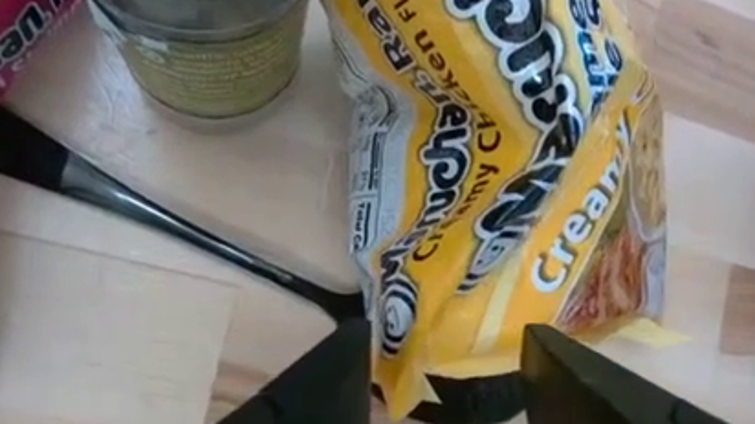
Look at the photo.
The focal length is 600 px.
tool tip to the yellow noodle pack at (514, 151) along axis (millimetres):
10
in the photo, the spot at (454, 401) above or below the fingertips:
below
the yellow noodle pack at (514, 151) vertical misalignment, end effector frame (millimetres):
34 up
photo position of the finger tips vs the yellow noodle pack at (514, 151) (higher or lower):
lower
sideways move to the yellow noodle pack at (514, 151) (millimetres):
11 to the right
